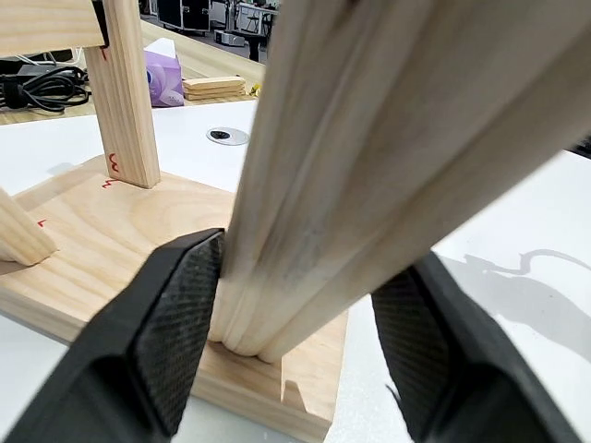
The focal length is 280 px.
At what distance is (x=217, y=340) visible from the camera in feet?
0.412

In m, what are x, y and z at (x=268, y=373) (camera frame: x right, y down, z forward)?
(-0.011, 0.066, 0.126)

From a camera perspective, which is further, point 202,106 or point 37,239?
point 202,106

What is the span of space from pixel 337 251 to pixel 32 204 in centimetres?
23.0

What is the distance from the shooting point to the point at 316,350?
0.440 feet

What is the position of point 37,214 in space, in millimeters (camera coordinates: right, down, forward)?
(-172, -9, 187)

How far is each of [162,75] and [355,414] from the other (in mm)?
483

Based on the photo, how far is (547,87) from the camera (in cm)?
4.1

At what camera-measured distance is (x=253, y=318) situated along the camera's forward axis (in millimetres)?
101

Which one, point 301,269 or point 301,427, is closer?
point 301,269

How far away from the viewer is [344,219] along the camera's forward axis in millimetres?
62

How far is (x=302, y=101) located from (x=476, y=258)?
275 mm

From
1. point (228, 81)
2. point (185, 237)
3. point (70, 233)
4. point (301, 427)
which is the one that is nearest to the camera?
point (185, 237)

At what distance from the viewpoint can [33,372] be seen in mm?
129

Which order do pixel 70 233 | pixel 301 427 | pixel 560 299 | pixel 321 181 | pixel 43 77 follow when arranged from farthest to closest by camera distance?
pixel 43 77, pixel 560 299, pixel 70 233, pixel 301 427, pixel 321 181

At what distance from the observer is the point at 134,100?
198 mm

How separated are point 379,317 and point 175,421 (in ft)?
0.184

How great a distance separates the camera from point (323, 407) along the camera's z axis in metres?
0.122

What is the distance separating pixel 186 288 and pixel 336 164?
46 millimetres

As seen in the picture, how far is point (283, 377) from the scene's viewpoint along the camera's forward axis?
0.127m

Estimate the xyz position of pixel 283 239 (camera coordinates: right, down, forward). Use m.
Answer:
(-0.003, 0.003, 0.071)

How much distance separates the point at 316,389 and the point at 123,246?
13.6 centimetres

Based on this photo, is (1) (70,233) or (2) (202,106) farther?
(2) (202,106)
